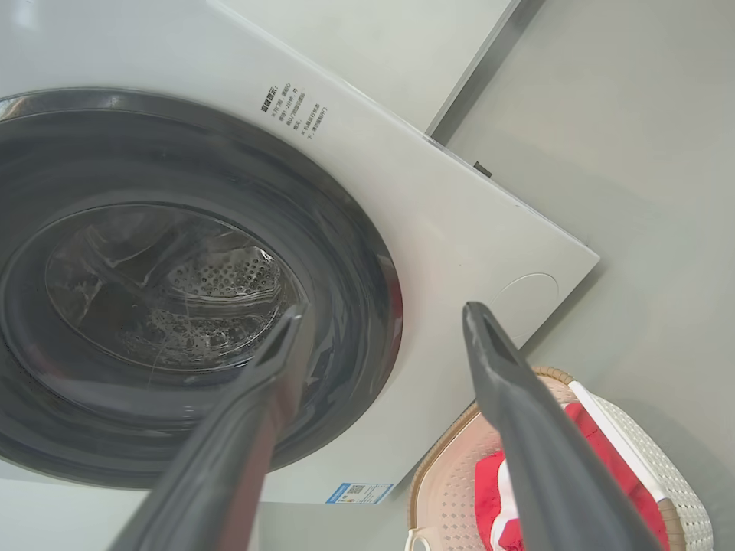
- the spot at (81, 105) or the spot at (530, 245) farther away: The spot at (530, 245).
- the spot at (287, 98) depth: 0.342 m.
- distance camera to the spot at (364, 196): 0.394 m.
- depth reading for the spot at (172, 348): 0.503 m.
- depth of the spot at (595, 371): 0.483 m.
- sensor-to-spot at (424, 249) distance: 0.438 m.
